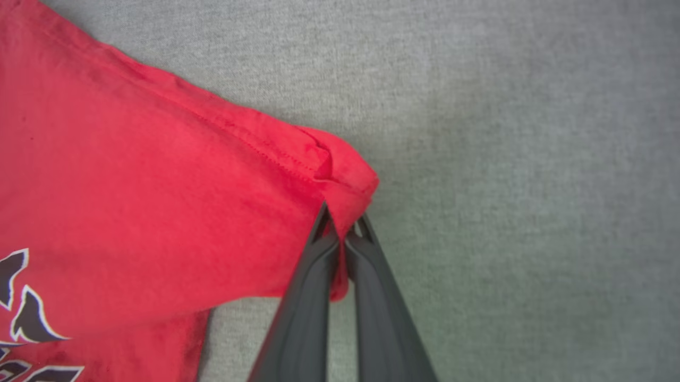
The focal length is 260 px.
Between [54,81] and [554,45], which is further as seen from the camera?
[54,81]

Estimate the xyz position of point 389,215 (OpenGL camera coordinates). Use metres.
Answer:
(0.023, -0.012, -0.120)

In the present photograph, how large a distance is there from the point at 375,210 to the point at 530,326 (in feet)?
0.278

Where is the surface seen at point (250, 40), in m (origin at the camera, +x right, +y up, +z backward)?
(-0.048, 0.080, -0.138)

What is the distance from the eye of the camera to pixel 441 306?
0.380 ft

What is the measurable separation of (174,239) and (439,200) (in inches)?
5.22

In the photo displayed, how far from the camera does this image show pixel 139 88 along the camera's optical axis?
143 millimetres

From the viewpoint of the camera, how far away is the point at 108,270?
136 mm

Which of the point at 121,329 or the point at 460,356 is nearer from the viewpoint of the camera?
the point at 460,356

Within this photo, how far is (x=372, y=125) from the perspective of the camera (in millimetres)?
124

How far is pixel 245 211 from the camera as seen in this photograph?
12.7cm

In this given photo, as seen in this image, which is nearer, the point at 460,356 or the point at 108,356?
the point at 460,356

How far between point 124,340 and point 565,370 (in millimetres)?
220

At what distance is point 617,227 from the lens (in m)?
0.108

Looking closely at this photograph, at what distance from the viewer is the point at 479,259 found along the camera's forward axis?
0.114 m

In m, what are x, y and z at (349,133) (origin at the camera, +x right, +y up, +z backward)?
(0.005, 0.026, -0.125)

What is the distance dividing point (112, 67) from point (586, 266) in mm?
266

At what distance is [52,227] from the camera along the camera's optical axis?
0.477ft

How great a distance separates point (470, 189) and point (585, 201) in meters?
0.049

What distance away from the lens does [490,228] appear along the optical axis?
0.375 ft

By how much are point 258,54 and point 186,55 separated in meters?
0.044
